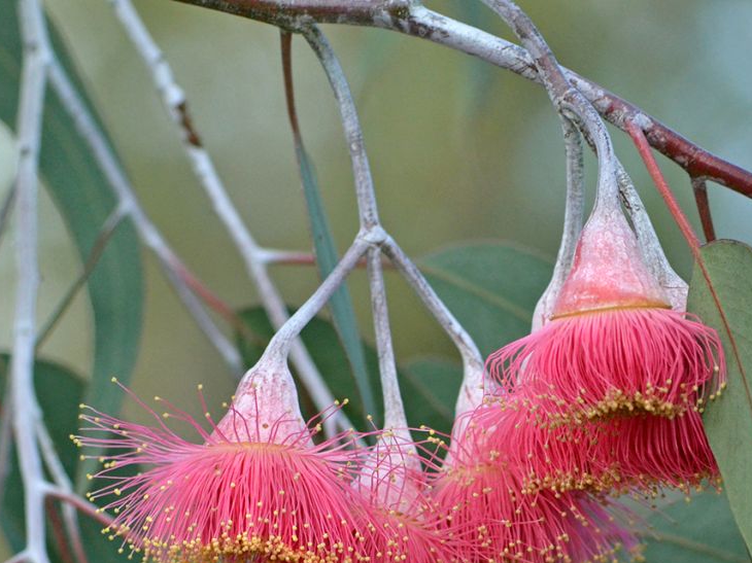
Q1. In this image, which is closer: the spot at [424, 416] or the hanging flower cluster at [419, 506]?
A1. The hanging flower cluster at [419, 506], it seems.

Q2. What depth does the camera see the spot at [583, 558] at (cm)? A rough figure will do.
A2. It's about 28 centimeters away.

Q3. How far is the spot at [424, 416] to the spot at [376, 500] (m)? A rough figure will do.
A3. I get 0.10 meters.

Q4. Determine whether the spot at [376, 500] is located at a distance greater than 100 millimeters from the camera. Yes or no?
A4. yes

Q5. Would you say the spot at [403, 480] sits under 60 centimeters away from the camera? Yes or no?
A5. yes

